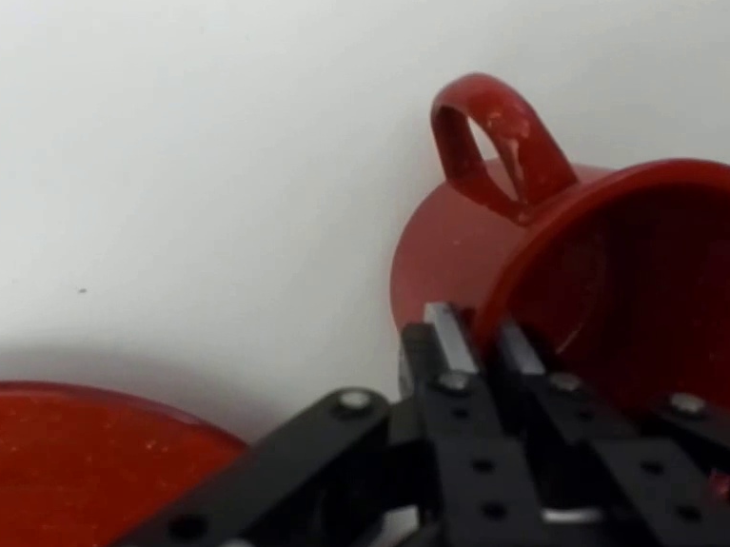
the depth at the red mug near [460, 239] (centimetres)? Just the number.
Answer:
19.0
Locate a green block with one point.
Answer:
Not in this picture
